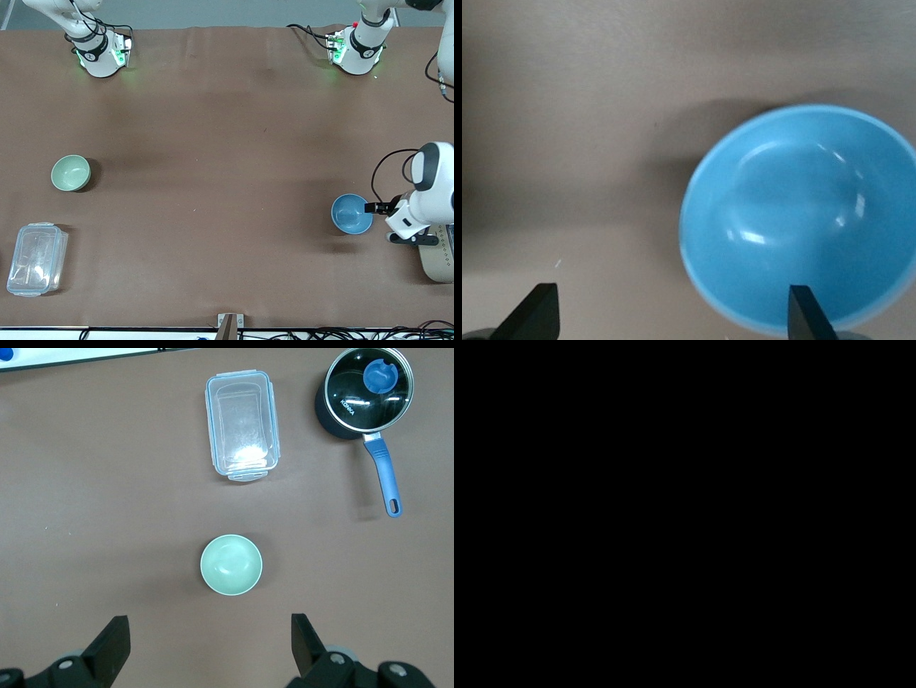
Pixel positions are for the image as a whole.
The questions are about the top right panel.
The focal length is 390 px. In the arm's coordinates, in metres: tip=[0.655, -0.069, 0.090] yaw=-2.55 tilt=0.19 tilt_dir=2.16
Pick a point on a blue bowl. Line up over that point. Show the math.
Blue bowl: pixel (809, 217)
Where the gripper would land: (678, 242)
Offset right in the image ≈ 0.083 m
Offset up in the image ≈ -0.003 m
Image right, in the arm's axes = (cos(yaw), sin(yaw)) = (cos(-2.55), sin(-2.55)) = (-0.830, -0.558)
Image up, in the arm's axes = (-sin(yaw), cos(yaw)) = (0.558, -0.830)
Move = offset right * image right + offset up * image up = 0.083 * (-0.830, -0.558) + (-0.003) * (0.558, -0.830) = (-0.071, -0.044) m
Goal = tip + move = (0.655, -0.069) + (-0.071, -0.044) = (0.584, -0.113) m
Distance to move = sqrt((-0.071)^2 + (-0.044)^2) = 0.084 m
Lined up before the move (within 0.02 m)? 0.084 >= 0.02, so no
